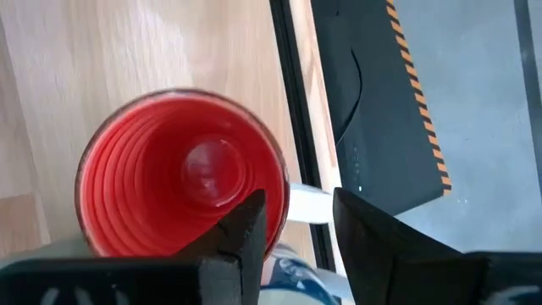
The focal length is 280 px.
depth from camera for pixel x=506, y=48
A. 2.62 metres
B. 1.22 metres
B

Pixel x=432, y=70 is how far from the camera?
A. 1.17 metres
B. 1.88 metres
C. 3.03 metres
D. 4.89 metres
A

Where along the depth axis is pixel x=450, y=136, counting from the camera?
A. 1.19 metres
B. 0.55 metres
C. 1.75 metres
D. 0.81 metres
A

